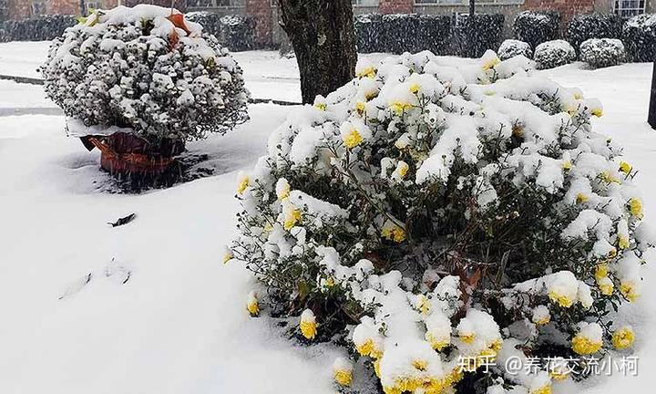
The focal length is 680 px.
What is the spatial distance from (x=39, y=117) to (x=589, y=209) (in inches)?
290

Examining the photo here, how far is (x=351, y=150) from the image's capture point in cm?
262

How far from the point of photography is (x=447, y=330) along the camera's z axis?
7.06 ft

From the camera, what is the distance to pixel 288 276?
8.69ft

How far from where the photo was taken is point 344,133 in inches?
97.4

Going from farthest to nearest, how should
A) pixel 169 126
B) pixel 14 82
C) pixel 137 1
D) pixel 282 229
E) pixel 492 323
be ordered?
pixel 137 1 > pixel 14 82 > pixel 169 126 > pixel 282 229 > pixel 492 323

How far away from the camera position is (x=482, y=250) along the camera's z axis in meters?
2.56

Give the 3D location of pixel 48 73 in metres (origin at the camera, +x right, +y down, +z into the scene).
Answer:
(-2.19, -0.97, 5.33)

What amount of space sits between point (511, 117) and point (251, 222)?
1140 mm

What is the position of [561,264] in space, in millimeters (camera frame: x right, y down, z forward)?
(845, 242, 2453)

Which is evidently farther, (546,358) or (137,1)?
(137,1)

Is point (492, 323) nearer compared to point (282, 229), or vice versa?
point (492, 323)

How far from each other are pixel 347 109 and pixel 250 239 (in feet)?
2.26

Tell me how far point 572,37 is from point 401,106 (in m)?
14.3

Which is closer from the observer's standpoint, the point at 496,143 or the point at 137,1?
the point at 496,143

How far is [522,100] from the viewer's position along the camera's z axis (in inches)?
110

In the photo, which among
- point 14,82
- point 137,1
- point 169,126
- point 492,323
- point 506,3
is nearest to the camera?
point 492,323

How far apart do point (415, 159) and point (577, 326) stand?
2.76ft

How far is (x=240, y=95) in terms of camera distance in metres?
5.50

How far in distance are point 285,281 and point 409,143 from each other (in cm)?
73

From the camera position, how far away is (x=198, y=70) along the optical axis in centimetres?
507

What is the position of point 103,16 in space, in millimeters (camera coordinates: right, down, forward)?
(-1780, -1426, 5379)

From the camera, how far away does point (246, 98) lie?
5.61m
